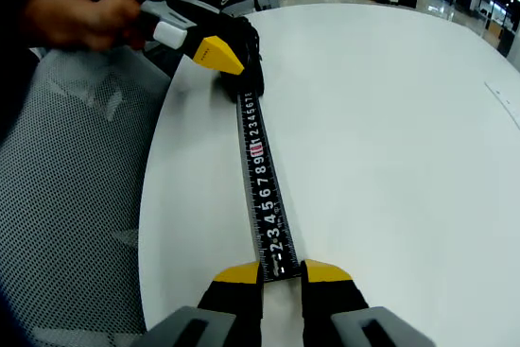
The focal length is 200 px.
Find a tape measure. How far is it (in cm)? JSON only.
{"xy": [271, 231], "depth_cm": 12.7}
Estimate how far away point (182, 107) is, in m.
0.233
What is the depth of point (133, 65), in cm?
22.3
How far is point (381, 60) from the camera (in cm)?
24.3
